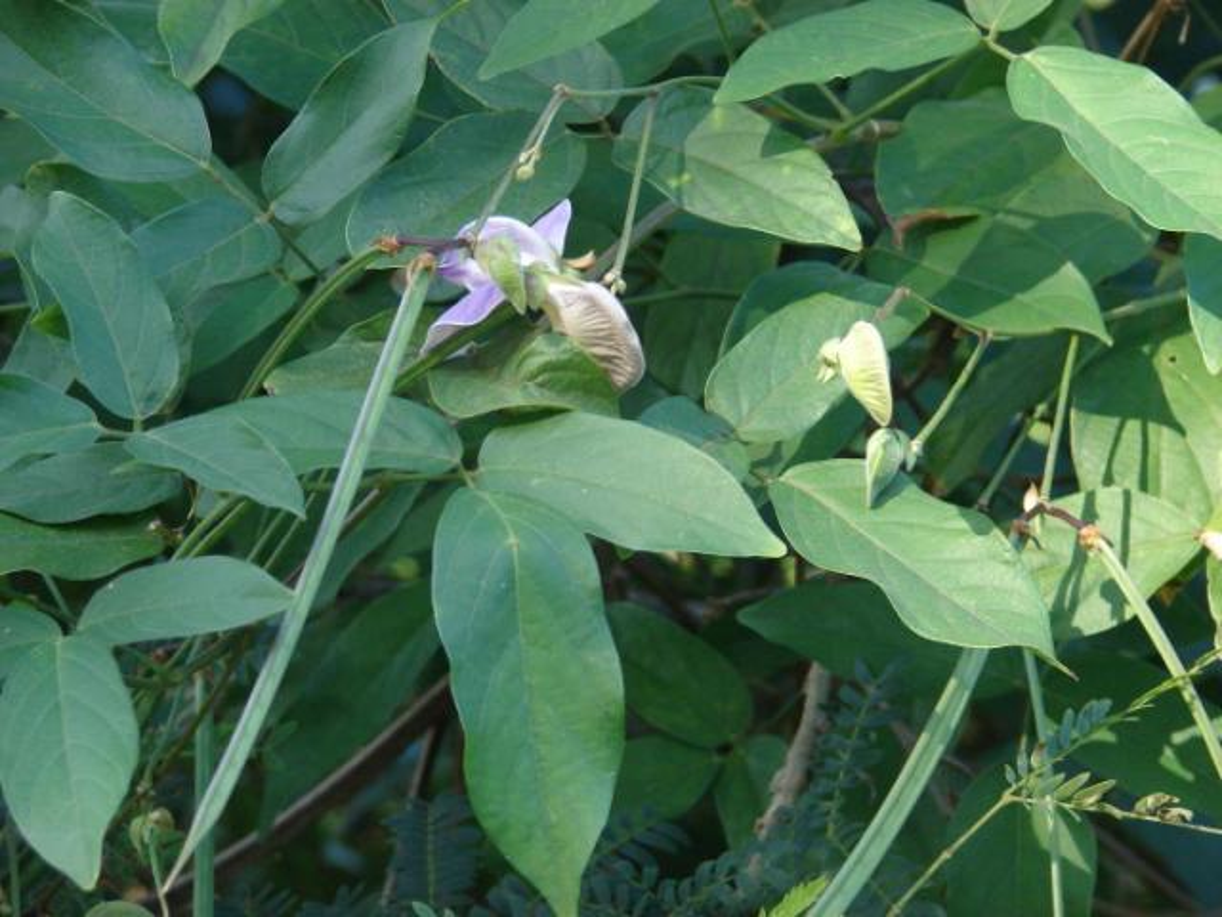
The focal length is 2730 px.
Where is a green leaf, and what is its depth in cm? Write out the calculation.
Pixel: (625, 486)
Edges: (484, 444), (781, 543)
Span in pixels = √((781 - 484)² + (543 - 444)²) = 313 px
True span ≈ 5.6 cm
Distance = focal length × true span / span in pixels = 2730 × 5.6 / 313 = 48.8 cm
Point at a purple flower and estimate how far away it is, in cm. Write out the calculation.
Pixel: (478, 277)
Edges: (424, 339), (568, 201)
Span in pixels = √((568 - 424)² + (339 - 201)²) = 199 px
True span ≈ 3.8 cm
Distance = focal length × true span / span in pixels = 2730 × 3.8 / 199 = 52.1 cm
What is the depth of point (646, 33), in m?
0.607
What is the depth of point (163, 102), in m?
0.549
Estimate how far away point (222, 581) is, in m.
0.459
